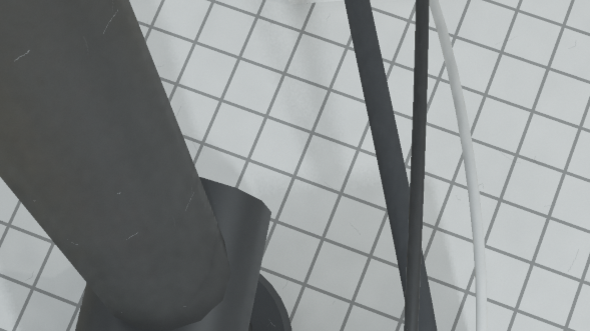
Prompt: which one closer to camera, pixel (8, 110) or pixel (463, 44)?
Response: pixel (8, 110)

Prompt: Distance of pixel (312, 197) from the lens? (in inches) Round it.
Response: 34 in

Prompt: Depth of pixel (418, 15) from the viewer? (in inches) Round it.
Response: 22 in

